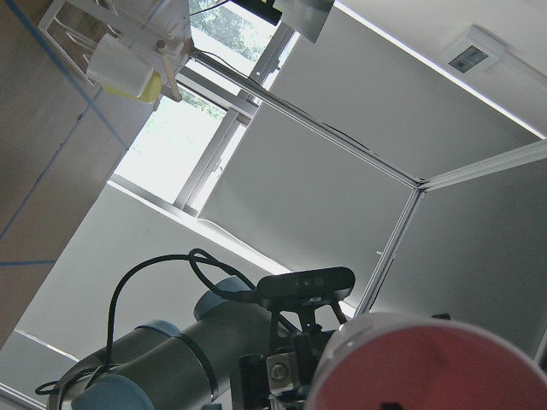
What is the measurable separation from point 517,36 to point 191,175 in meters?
2.09

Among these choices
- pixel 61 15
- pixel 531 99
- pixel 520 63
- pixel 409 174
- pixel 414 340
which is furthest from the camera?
pixel 531 99

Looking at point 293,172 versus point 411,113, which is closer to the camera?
point 293,172

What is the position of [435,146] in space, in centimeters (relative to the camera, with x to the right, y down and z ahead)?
(112.4, -42.4, 276.7)

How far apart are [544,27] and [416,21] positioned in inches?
28.20

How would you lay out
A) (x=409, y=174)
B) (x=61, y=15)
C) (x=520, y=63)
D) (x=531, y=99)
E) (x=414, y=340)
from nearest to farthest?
(x=414, y=340) < (x=61, y=15) < (x=409, y=174) < (x=520, y=63) < (x=531, y=99)

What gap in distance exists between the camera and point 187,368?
36.8cm

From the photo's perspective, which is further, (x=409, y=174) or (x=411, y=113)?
(x=411, y=113)

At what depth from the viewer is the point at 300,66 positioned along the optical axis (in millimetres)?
2725

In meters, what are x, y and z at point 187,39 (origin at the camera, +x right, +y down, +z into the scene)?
(-0.263, -0.511, 1.210)

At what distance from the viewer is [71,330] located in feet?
7.37

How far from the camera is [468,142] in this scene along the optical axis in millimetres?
2792

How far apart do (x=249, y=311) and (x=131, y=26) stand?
18.23 inches

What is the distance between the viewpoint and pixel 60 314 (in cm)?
224.5

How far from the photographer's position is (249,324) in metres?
0.41

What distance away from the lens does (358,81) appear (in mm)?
2748

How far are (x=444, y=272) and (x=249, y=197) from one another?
1.40 meters

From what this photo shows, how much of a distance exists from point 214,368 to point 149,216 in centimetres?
209.8

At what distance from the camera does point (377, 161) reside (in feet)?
4.48

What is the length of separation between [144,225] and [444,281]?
1.97m

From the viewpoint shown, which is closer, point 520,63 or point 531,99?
point 520,63

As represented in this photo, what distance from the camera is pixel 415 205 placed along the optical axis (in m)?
1.36

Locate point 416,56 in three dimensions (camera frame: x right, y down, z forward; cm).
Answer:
(101.1, -106.8, 281.4)
